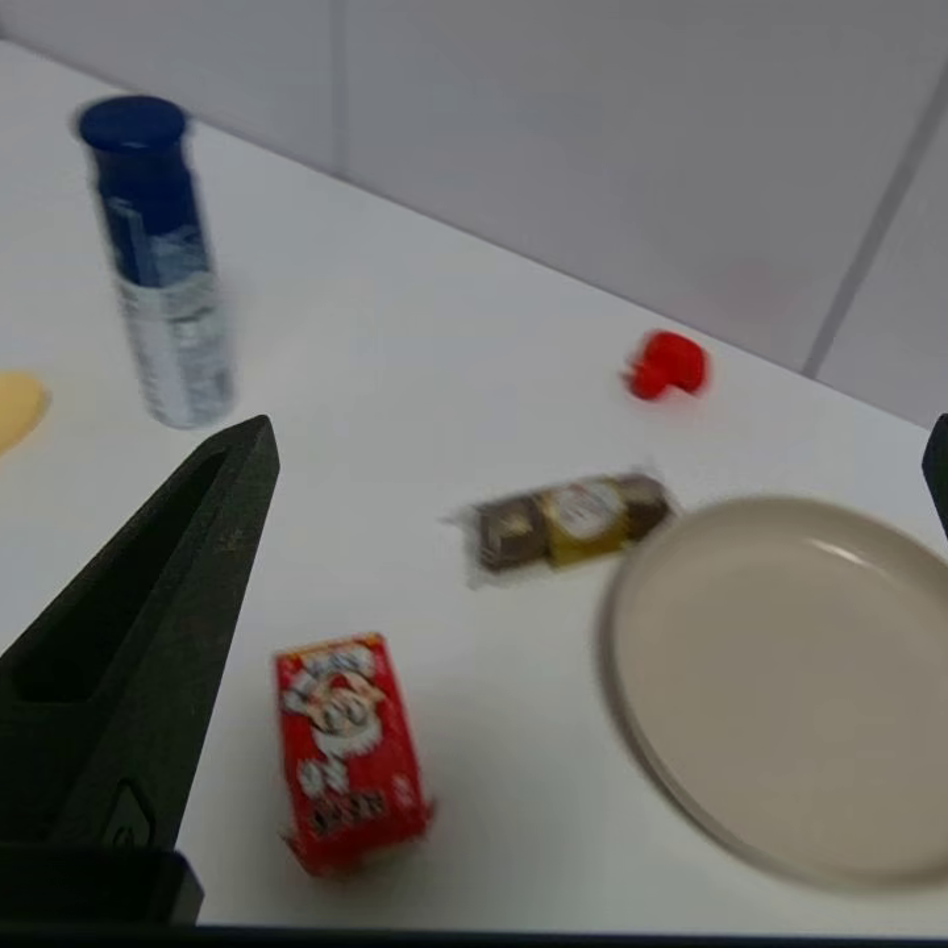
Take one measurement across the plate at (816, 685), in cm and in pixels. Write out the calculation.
Physical size ≈ 19.9 cm
Edge pixels: (735, 499), (872, 889)
Apparent size = √((872 - 735)² + (889 - 499)²) = 413 px
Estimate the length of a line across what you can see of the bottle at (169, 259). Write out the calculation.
Physical size ≈ 4.6 cm
Edge pixels: (114, 273), (210, 249)
Apparent size = √((210 - 114)² + (273 - 249)²) = 99 px
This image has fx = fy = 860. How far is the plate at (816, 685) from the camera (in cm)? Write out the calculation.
Depth = focal length · physical size / apparent size = 860 · 19.9 / 413 = 41.4 cm
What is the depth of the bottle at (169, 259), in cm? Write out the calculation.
Depth = focal length · physical size / apparent size = 860 · 4.6 / 99 = 40.0 cm
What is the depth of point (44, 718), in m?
0.076
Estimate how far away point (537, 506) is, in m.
0.450
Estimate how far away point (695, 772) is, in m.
0.390
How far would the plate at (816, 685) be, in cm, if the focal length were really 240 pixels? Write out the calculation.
Depth = focal length · physical size / apparent size = 240 · 19.9 / 413 = 11.6 cm
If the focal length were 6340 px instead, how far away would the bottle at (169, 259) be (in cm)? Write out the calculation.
Depth = focal length · physical size / apparent size = 6340 · 4.6 / 99 = 294.6 cm
